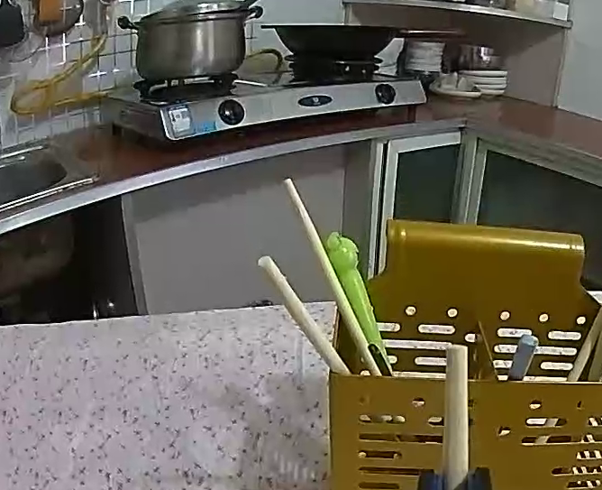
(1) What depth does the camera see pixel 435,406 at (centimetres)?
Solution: 22.5 cm
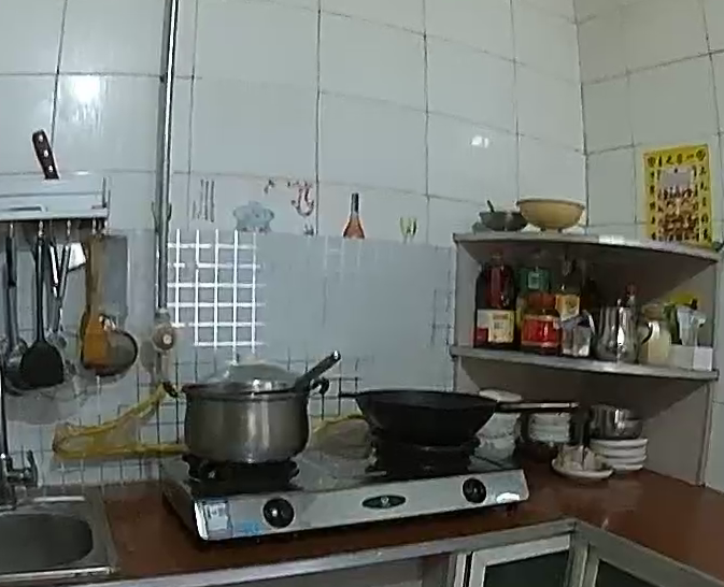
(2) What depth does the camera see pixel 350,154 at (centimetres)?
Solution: 176.2 cm
